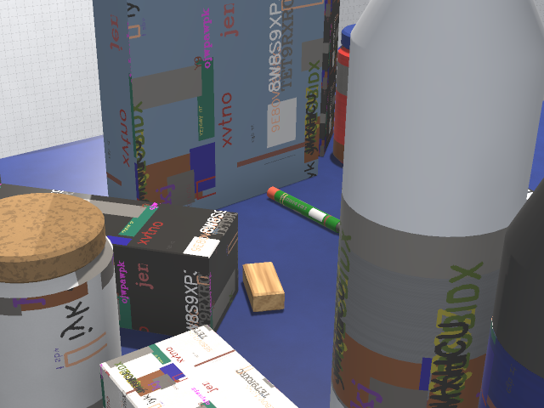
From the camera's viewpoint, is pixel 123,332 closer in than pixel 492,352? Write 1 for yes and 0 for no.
0
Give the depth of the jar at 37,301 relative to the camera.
About 39.6 centimeters.
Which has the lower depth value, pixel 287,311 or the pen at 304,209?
Pixel 287,311.
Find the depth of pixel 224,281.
About 57.1 centimeters.
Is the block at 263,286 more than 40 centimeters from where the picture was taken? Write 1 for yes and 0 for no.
1
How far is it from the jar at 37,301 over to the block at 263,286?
About 22.1 centimeters.
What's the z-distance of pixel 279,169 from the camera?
About 76.7 centimeters.
